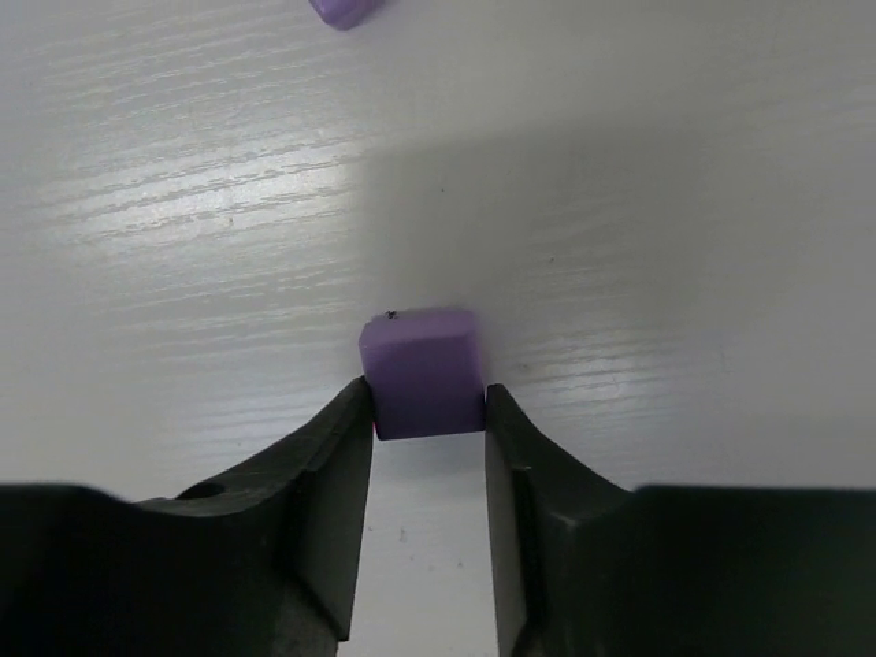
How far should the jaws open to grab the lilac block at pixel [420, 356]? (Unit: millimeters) 29 millimeters
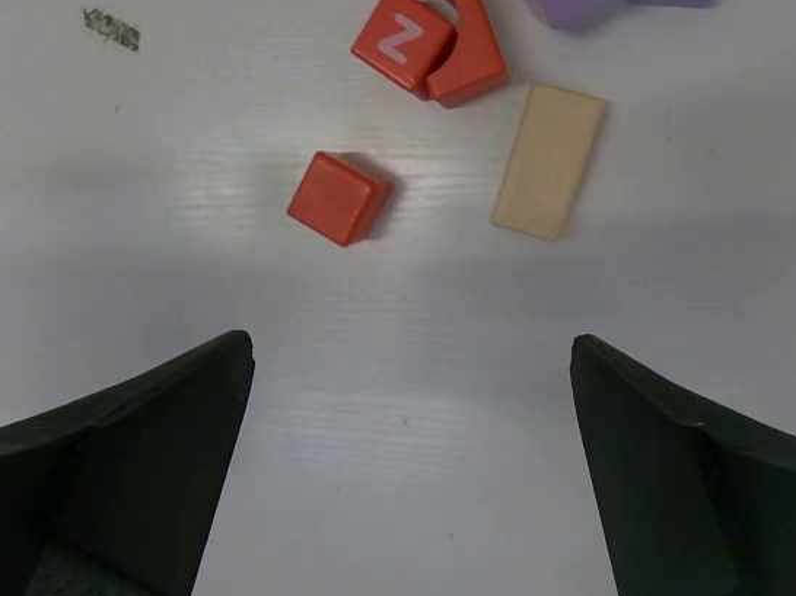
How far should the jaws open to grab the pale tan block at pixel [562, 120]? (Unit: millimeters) 30 millimeters
